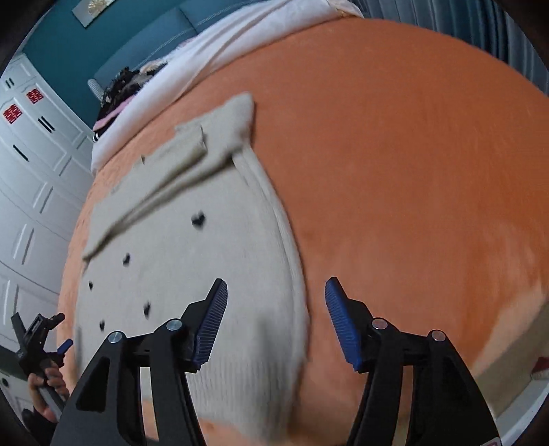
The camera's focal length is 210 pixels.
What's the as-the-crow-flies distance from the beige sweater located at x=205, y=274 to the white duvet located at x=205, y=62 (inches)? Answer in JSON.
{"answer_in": 37}

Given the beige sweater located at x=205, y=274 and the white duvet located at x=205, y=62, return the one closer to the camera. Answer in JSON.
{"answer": "beige sweater"}

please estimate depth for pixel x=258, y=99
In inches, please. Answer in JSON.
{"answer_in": 16}

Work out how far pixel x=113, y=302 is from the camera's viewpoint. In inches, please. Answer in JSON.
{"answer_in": 10}

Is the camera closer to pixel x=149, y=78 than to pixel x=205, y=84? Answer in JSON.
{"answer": false}

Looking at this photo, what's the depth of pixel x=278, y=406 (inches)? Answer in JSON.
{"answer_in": 5}

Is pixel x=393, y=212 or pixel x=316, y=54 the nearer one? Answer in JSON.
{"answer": "pixel x=393, y=212"}

